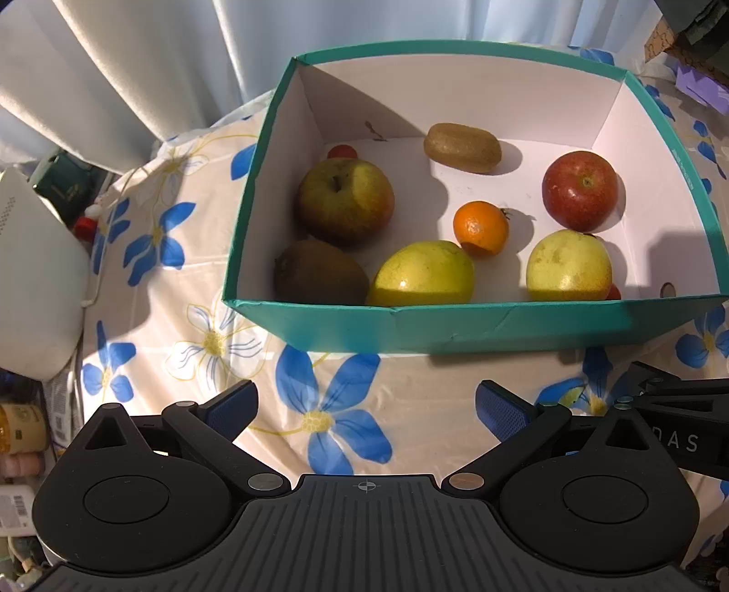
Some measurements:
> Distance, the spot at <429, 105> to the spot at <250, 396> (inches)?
Somewhere around 10.3in.
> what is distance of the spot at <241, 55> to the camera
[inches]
Roughly 11.6in.
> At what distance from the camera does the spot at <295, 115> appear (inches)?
9.0in from the camera.
